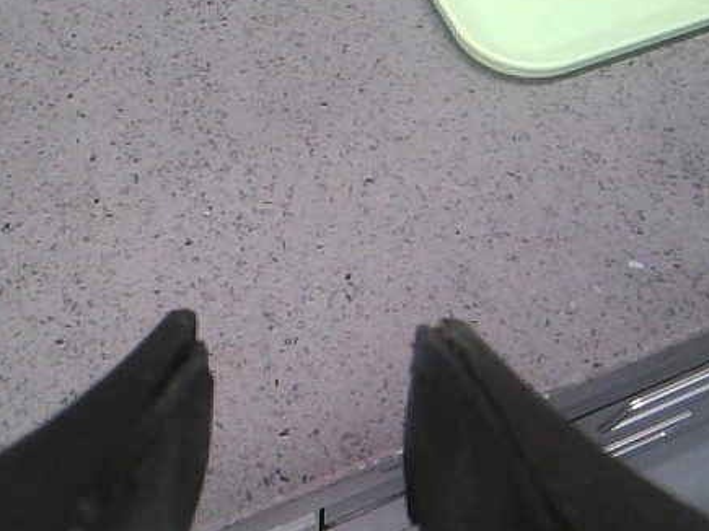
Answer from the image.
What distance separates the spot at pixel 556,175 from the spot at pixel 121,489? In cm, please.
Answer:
About 25.9 cm, straight-line.
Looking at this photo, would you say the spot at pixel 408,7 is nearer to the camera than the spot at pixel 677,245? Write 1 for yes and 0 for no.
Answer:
0
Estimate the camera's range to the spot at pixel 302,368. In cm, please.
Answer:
Roughly 27.4 cm from the viewpoint.
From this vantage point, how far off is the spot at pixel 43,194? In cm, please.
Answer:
About 29.9 cm.
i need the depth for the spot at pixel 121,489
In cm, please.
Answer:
It's about 7.8 cm away.
